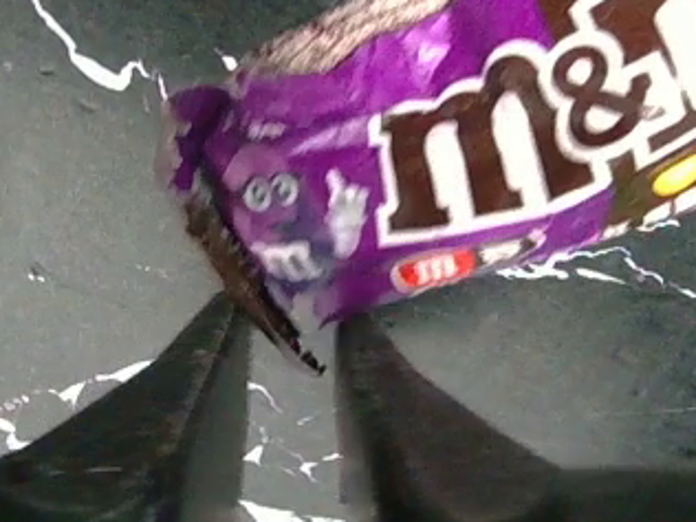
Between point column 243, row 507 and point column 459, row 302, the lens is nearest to point column 459, row 302.
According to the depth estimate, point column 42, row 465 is eight centimetres from the camera.
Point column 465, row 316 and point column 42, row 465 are nine centimetres apart.
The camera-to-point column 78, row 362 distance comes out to sixteen centimetres.
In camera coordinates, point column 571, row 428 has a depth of sixteen centimetres.
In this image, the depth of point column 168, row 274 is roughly fifteen centimetres.
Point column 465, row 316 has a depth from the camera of fifteen centimetres.
